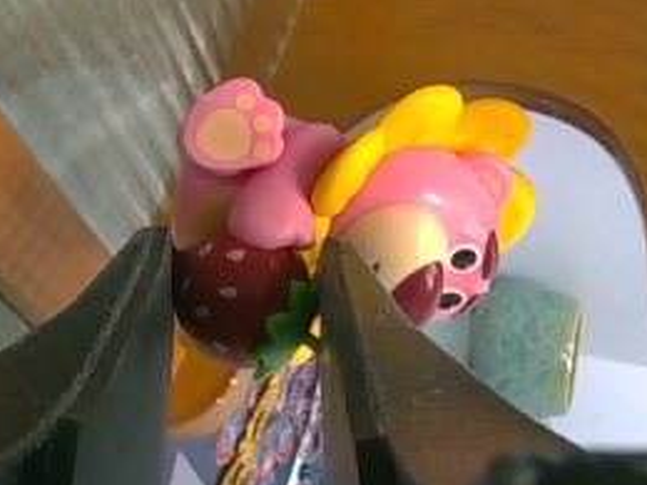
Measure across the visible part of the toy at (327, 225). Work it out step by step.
Physical size ≈ 5.9 cm
Opposite edges: (172, 222), (523, 231)
Size in the image = √((523 − 172)² + (231 − 222)²) = 351 px
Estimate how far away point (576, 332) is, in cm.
76.9
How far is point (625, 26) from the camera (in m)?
0.275
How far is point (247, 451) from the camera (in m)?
0.359
